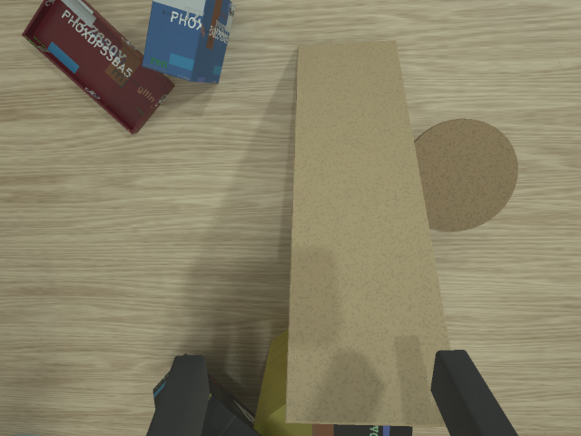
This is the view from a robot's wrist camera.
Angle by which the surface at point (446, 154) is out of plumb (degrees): 90
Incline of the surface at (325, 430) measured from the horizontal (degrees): 0
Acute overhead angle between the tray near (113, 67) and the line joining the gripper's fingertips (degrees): 44
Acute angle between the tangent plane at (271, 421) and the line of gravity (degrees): 89
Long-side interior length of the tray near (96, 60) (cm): 10.3
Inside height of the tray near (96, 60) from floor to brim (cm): 0.8
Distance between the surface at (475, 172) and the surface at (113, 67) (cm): 29.3
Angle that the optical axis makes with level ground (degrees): 72
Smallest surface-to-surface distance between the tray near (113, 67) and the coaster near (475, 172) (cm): 18.8
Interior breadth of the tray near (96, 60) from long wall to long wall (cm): 4.7
